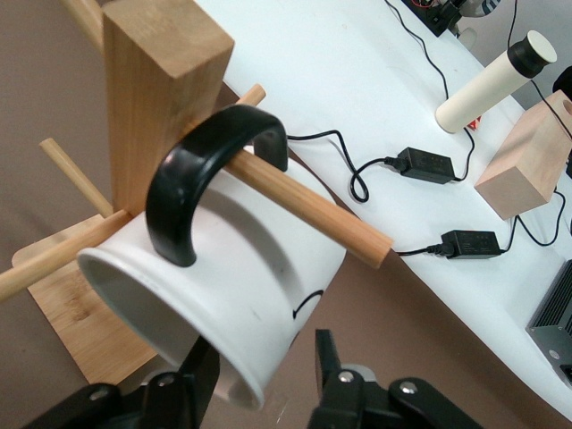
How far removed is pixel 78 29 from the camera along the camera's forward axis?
1.487ft

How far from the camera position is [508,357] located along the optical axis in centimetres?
56.8

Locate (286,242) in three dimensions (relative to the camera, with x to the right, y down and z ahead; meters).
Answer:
(-0.001, 0.009, 0.134)

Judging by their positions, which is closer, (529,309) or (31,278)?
(31,278)

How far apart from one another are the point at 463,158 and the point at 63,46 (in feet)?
2.325

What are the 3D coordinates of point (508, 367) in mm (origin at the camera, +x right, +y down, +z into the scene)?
(352, 240, 550)

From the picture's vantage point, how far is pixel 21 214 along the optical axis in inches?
13.83

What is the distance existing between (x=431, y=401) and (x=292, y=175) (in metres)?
0.095

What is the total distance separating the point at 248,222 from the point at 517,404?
617mm

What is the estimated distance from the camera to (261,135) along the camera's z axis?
0.392ft

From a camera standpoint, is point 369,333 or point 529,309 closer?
point 369,333

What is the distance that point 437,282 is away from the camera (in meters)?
0.560

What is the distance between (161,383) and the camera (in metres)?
0.113

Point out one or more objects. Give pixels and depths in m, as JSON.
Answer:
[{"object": "wooden block", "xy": [527, 161], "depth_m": 0.636}, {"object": "bottle", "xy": [496, 75], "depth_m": 0.614}, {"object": "cup", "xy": [242, 269], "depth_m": 0.121}]

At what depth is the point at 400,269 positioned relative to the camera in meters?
0.531

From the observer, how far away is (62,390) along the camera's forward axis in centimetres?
31.5

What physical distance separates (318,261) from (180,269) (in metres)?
0.059

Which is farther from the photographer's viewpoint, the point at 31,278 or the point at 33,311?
the point at 33,311
